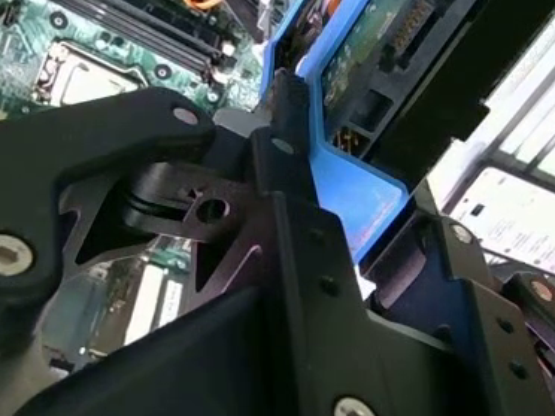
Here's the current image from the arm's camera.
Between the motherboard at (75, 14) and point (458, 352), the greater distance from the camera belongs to the motherboard at (75, 14).
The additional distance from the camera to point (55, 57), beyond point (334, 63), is 0.25m.
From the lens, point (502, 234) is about 0.50m away.
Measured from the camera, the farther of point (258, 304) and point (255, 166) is point (255, 166).
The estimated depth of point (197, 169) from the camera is 0.11m.
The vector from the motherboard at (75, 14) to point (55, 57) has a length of 0.03m.
